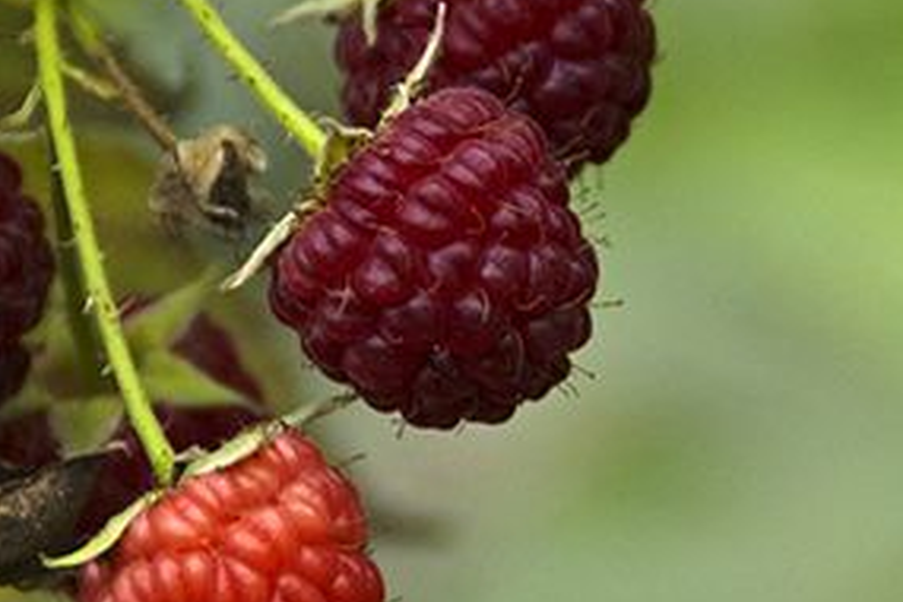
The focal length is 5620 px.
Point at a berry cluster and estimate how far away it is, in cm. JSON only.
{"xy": [353, 283], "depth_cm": 31.7}
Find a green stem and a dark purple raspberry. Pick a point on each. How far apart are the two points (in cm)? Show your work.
Green stem: at (58, 185), depth ≈ 31.9 cm
Dark purple raspberry: at (441, 267), depth ≈ 31.6 cm
Offset across the image ≈ 2.2 cm
Depth offset = 31.9 - 31.6 = 0.3 cm
Total distance = √(offset across the image² + depth offset²) = √(2.2² + 0.3²) = 2.2 cm
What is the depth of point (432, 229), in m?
0.31
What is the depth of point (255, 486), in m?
0.31
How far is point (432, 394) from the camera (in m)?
0.32
